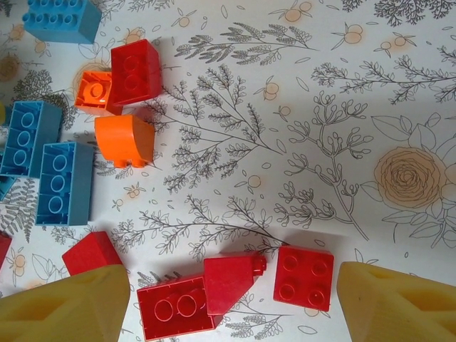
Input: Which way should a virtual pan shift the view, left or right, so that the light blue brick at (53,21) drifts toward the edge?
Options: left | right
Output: right
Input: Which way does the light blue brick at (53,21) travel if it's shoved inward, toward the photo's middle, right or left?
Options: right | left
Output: right
